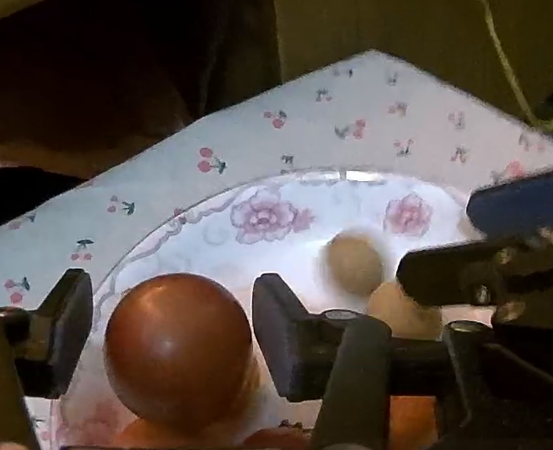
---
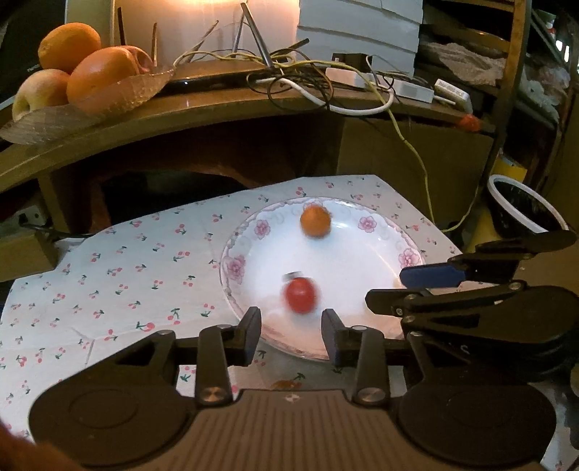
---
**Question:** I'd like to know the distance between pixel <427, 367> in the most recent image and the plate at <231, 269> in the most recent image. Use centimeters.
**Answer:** 17.8

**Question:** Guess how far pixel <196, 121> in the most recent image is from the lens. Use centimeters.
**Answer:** 25.1

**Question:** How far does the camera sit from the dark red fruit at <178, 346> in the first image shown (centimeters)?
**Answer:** 13.7

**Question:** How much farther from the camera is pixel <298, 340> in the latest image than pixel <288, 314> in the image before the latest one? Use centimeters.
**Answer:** 6.8

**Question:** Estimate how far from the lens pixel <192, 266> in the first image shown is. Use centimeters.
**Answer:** 22.0

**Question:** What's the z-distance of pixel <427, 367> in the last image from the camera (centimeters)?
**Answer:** 6.8

